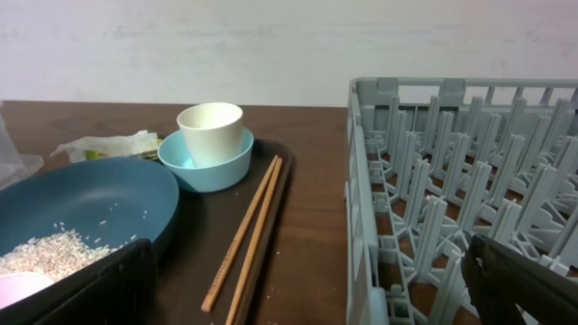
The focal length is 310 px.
Looking at this image, is the bowl @ (199, 179) to the left of the gripper? Yes or no? Answer: yes
Moving left or right — which one takes the gripper away from the rice @ (53, 256)? Answer: right
Relative to the photo, should the rice @ (53, 256) be pushed down or up so it arrives at the bowl @ (199, 179)? Answer: up
Would a 43 centimetres advance of the gripper leave its fingertips short of the spot where they're even with the bowl @ (199, 179)? Yes or no? Answer: no
